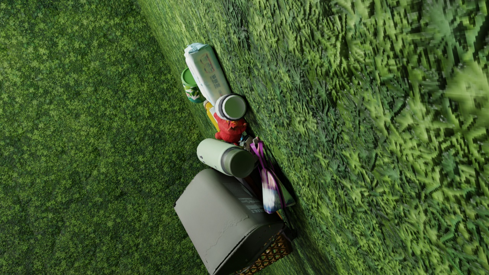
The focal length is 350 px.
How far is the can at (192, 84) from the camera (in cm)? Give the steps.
Edge pixels: (184, 69), (199, 103)
Physical size parallel to the image plane ≈ 13.4 cm
Size in pixels = √((199 - 184)² + (103 - 69)²) = 37 px
Depth = focal length · physical size / size in pixels = 350 · 13.4 / 37 = 126.8 cm
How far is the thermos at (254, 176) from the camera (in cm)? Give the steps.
Edge pixels: (251, 137), (257, 198)
Physical size parallel to the image plane ≈ 19.1 cm
Size in pixels = √((257 - 251)² + (198 - 137)²) = 61 px
Depth = focal length · physical size / size in pixels = 350 · 19.1 / 61 = 109.6 cm
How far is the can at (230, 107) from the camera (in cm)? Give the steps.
Edge pixels: (214, 107), (246, 107)
Physical size parallel to the image plane ≈ 7.8 cm
Size in pixels = 246 - 214 = 32 px
Depth = focal length · physical size / size in pixels = 350 · 7.8 / 32 = 85.3 cm
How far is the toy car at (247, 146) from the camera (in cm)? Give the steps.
Edge pixels: (245, 132), (255, 167)
Physical size parallel to the image plane ≈ 10.0 cm
Size in pixels = √((255 - 245)² + (167 - 132)²) = 36 px
Depth = focal length · physical size / size in pixels = 350 · 10.0 / 36 = 97.2 cm
